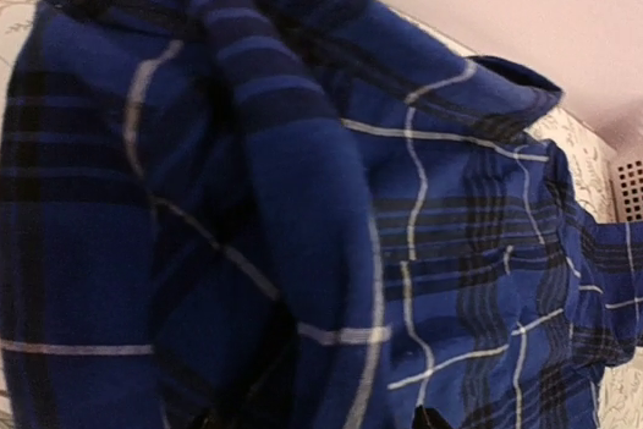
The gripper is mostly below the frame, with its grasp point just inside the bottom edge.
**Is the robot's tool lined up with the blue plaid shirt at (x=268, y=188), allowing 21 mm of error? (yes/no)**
No

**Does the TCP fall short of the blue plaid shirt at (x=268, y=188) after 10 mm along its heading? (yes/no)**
Yes

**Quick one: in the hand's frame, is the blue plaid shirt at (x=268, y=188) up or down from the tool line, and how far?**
49 mm up

